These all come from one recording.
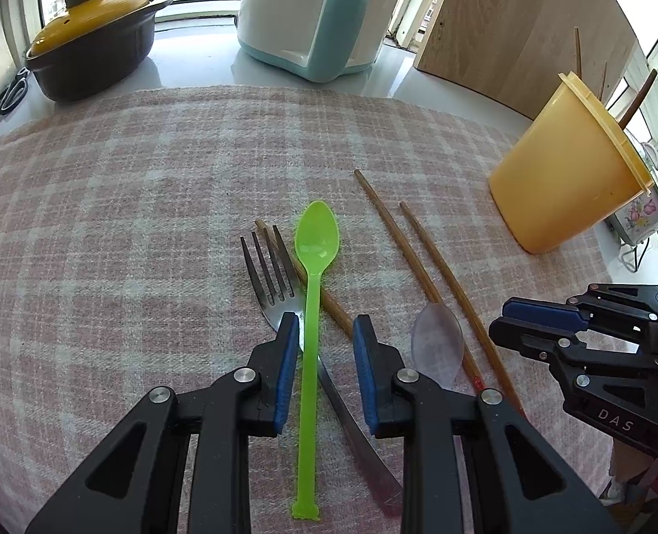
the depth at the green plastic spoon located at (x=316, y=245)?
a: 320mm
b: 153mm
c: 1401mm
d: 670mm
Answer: b
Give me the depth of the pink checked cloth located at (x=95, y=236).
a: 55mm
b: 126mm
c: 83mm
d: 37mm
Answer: b
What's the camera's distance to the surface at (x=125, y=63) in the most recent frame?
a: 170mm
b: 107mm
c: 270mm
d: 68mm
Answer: a
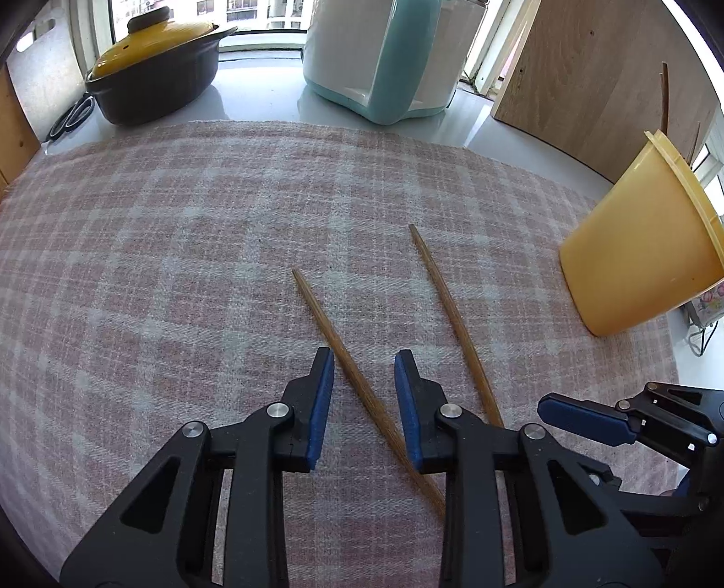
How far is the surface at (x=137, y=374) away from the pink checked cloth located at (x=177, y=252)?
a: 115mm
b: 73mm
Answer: b
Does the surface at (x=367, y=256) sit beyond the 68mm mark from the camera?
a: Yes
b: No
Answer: a
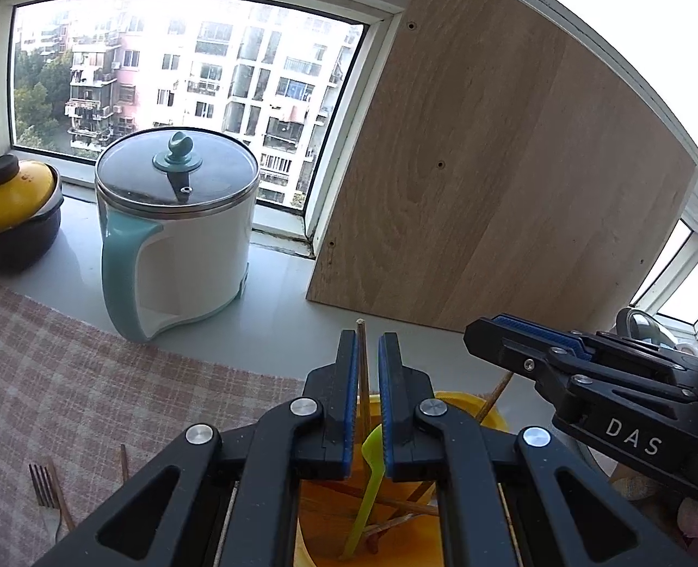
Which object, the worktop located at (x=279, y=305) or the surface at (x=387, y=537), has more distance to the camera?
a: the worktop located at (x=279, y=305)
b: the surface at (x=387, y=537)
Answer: a
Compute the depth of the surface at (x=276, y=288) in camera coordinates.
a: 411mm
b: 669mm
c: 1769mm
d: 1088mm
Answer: a
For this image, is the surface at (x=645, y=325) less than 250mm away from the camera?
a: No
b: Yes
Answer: a
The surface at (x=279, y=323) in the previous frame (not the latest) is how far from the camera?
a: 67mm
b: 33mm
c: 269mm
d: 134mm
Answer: d
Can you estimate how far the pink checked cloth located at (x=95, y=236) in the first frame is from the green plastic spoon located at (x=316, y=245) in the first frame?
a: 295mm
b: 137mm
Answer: b
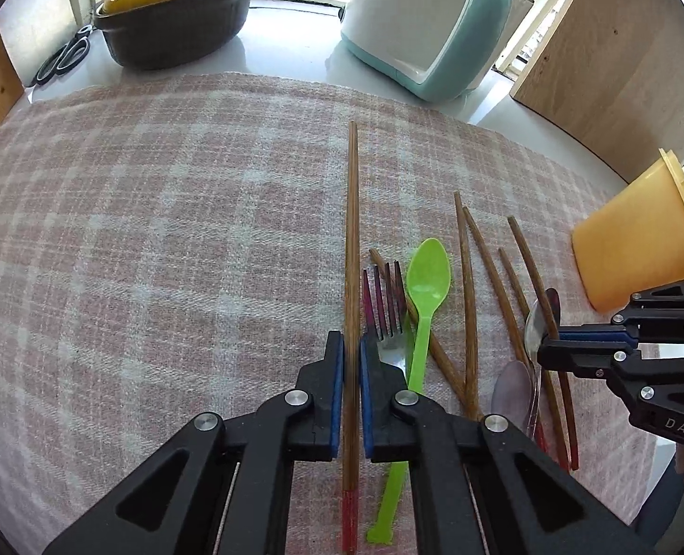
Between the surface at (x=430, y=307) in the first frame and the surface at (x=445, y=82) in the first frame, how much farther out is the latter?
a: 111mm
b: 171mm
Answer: b
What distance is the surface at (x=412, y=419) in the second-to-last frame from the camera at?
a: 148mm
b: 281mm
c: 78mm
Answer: c
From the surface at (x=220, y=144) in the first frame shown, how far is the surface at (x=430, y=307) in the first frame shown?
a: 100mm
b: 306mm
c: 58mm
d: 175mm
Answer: d
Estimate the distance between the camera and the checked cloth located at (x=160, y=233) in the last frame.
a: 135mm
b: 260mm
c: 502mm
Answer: a
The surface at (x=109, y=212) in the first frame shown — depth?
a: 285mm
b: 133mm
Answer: b
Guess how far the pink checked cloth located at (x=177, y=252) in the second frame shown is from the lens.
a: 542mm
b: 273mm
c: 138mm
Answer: c
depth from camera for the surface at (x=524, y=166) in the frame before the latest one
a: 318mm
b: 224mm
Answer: a
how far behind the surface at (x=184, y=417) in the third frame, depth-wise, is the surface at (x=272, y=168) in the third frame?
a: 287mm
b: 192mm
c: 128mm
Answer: b
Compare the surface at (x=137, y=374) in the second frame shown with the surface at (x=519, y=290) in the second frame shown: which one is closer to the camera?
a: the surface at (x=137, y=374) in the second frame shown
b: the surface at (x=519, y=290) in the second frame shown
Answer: a
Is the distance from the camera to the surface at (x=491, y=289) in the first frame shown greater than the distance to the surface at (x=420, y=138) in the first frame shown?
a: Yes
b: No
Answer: b
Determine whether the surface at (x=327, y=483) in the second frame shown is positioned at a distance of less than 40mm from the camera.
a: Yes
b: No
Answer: b
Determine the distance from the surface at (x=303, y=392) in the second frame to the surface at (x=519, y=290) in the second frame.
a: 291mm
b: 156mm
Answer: b
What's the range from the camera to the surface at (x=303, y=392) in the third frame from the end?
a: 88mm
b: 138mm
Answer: a
